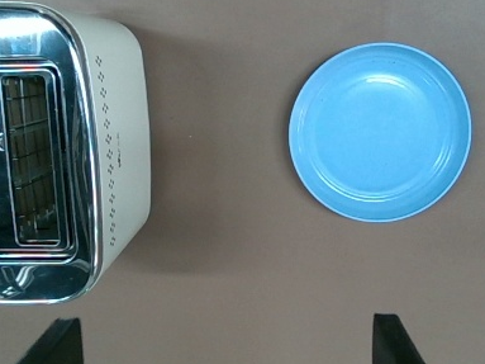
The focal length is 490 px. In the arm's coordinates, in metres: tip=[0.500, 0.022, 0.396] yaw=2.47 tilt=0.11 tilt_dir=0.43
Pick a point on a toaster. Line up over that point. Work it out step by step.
Toaster: at (23, 94)
Where the gripper would land: (270, 130)
Offset right in the picture ≈ -0.195 m
Offset up in the picture ≈ 0.061 m
Picture right, in the arm's axes = (cos(yaw), sin(yaw)) = (cos(2.47), sin(2.47)) = (-0.783, 0.622)
Picture up, in the arm's axes = (-sin(yaw), cos(yaw)) = (-0.622, -0.783)
Move = offset right × picture right + offset up × picture up = -0.195 × (-0.783, 0.622) + 0.061 × (-0.622, -0.783) = (0.115, -0.169) m
New position = tip + move = (0.500, 0.022) + (0.115, -0.169) = (0.615, -0.147) m
Distance to move = √(0.115² + (-0.169)²) = 0.204 m
Lined up before moving (within 0.02 m)? 0.204 ≥ 0.02, so no
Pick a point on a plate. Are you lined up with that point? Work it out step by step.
Plate: at (380, 123)
Where the gripper would land: (270, 130)
Offset right in the picture ≈ 0.123 m
Offset up in the picture ≈ 0.007 m
Picture right, in the arm's axes = (cos(yaw), sin(yaw)) = (cos(2.47), sin(2.47)) = (-0.783, 0.622)
Picture up, in the arm's axes = (-sin(yaw), cos(yaw)) = (-0.622, -0.783)
Move = offset right × picture right + offset up × picture up = 0.123 × (-0.783, 0.622) + 0.007 × (-0.622, -0.783) = (-0.101, 0.071) m
New position = tip + move = (0.500, 0.022) + (-0.101, 0.071) = (0.399, 0.093) m
Distance to move = √((-0.101)² + 0.071²) = 0.123 m
Lined up (within 0.02 m)? 0.123 ≥ 0.02, so no
